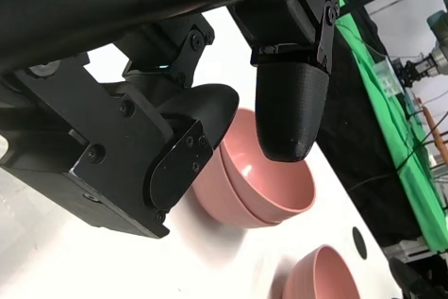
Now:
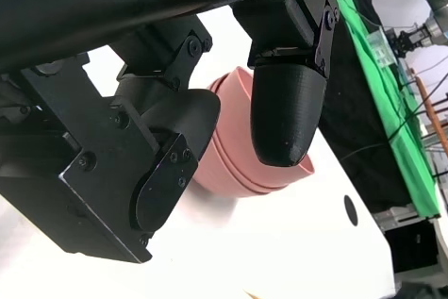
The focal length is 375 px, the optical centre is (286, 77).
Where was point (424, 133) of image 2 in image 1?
[433, 164]
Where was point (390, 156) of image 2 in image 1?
[399, 186]
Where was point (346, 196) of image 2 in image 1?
[354, 228]
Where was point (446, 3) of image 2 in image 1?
out of view
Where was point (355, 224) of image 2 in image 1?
[364, 257]
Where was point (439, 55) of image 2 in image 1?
[446, 84]
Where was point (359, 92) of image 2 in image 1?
[366, 122]
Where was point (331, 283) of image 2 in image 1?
out of view
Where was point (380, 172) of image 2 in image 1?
[389, 203]
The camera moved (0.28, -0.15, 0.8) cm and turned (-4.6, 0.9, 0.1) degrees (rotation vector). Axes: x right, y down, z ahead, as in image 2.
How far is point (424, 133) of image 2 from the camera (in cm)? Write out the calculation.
Match in image 1: (433, 164)
Lens distortion: small
With the camera's turn undone = (433, 164) rotated by (4.6, -0.9, -0.1) degrees = (424, 132)
Shift in y = 132 − 133 = -1 px, too small to triangulate
Estimated depth ≈ 177.0 cm
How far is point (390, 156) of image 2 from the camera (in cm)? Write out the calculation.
Match in image 1: (399, 186)
Lens distortion: small
With the camera's turn undone = (399, 186) rotated by (4.6, -0.9, -0.1) degrees = (391, 153)
Shift in y = 153 − 156 = -3 px, too small to triangulate
Estimated depth ≈ 112.7 cm
